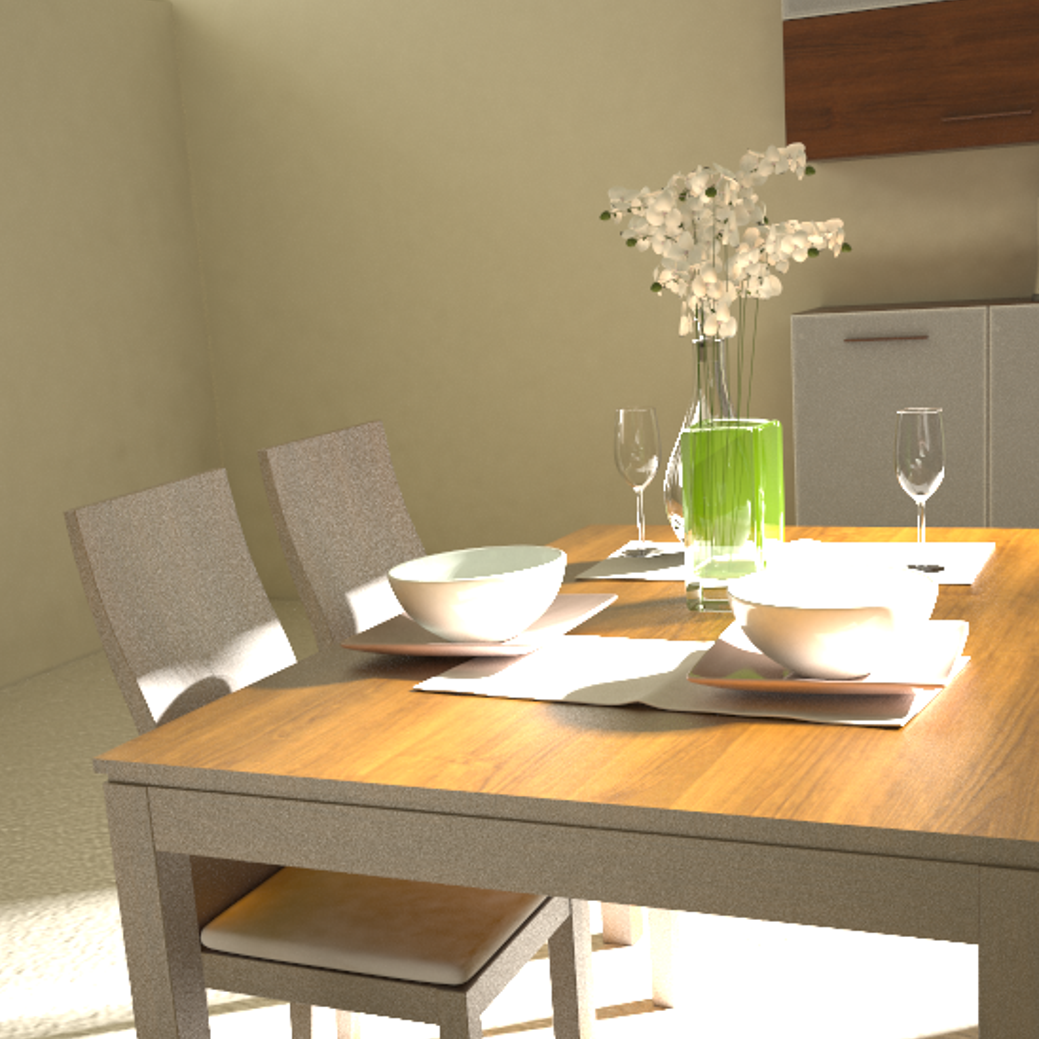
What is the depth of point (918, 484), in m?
2.383
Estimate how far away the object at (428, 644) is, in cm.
219.9
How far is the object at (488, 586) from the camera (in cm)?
219.1
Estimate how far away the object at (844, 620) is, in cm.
190.0
